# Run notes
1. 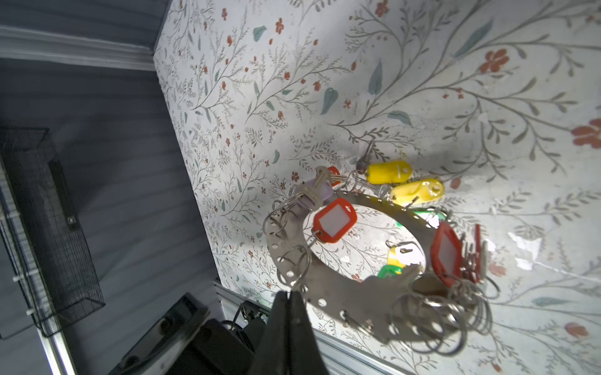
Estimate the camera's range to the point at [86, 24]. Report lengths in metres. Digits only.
0.532
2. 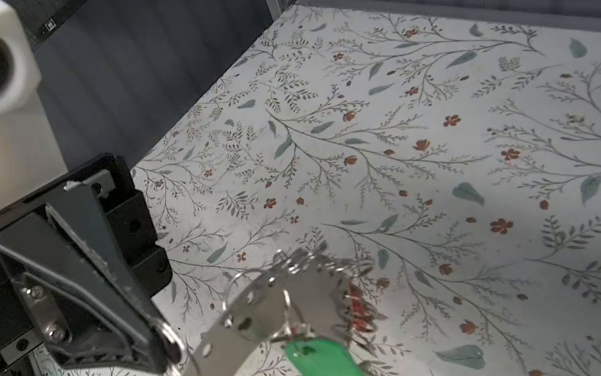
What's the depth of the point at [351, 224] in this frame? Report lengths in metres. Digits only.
0.521
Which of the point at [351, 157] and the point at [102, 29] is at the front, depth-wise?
point at [351, 157]
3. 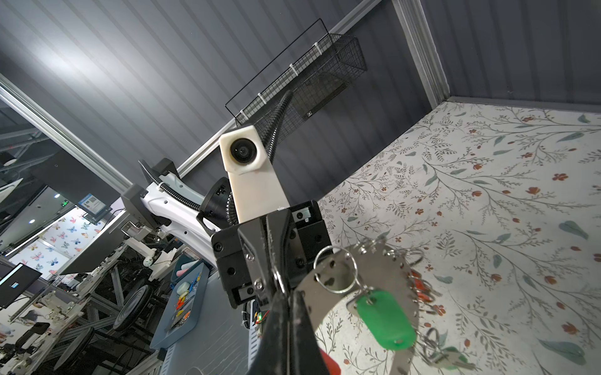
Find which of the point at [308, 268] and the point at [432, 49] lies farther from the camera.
point at [432, 49]
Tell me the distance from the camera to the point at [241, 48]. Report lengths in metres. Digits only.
0.617
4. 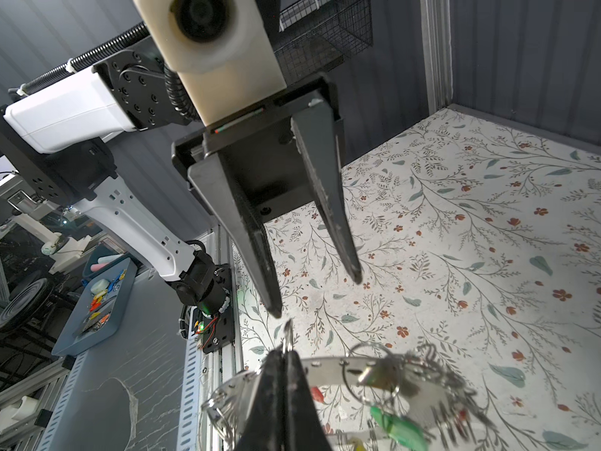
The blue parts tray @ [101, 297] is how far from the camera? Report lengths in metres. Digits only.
0.797
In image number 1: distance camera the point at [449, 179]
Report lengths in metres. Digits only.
0.198
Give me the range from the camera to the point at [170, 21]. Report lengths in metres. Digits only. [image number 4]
0.083
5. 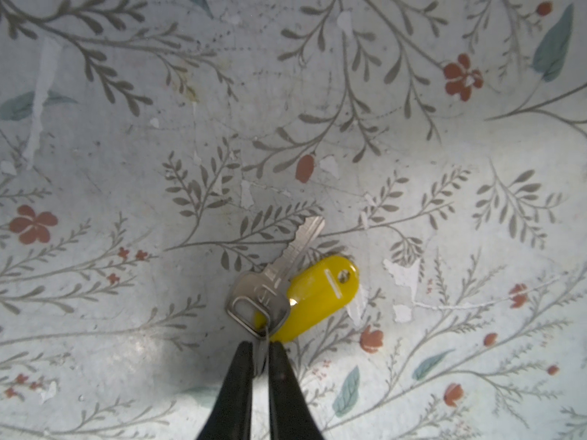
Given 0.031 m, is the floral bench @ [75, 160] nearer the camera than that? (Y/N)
N.
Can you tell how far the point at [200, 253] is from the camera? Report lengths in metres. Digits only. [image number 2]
0.558
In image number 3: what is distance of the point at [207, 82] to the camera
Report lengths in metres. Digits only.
0.638
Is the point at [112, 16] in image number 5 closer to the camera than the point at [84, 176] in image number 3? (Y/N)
Y.
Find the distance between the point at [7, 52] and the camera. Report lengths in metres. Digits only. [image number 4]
0.469
